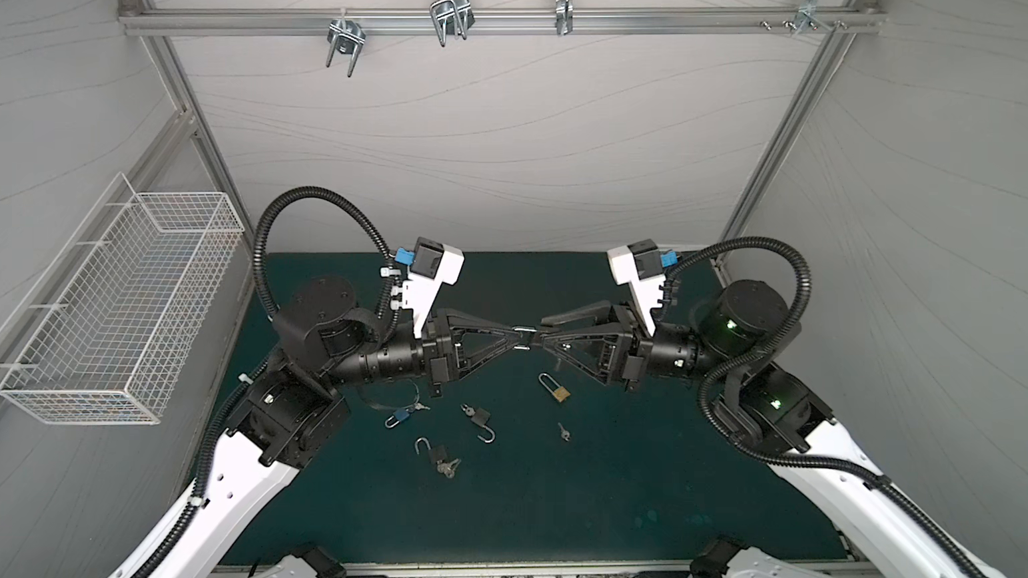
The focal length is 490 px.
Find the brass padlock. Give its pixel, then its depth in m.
(558, 391), 0.980 m
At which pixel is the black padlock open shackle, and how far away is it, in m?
(481, 416), 0.948 m
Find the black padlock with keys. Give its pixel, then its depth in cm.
(439, 454), 89.8 cm
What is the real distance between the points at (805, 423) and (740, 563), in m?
0.275
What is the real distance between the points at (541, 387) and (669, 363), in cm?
51.6
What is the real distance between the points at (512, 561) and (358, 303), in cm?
58.7
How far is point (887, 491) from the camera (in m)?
0.422
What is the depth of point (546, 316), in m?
0.547
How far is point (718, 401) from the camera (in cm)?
48.0
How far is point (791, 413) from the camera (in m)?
0.467
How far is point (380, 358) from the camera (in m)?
0.477
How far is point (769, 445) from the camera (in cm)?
46.1
